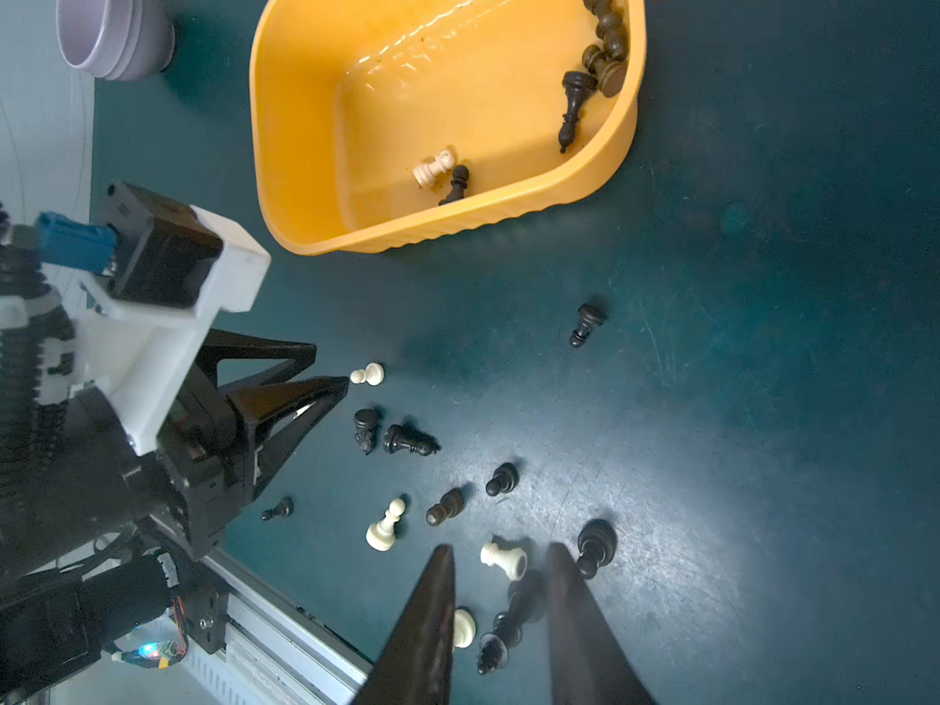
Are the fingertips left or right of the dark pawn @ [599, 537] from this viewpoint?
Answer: left
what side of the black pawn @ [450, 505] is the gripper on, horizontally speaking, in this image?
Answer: right
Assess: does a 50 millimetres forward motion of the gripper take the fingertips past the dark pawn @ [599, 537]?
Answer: no
